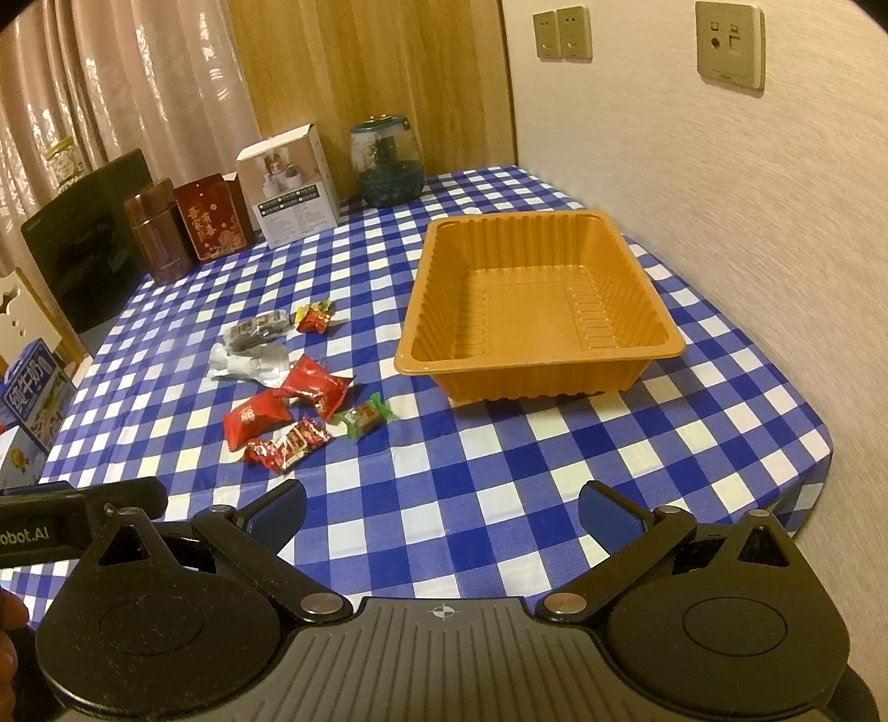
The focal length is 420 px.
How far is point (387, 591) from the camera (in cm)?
24.0
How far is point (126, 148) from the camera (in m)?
1.109
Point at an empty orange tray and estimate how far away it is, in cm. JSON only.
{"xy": [533, 367], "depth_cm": 29.4}
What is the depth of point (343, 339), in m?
0.442
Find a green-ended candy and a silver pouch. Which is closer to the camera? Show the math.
Green-ended candy: at (365, 417), depth ~ 33.6 cm
Silver pouch: at (253, 364), depth ~ 41.1 cm
Compare the depths: 33.6 < 41.1
Answer: green-ended candy
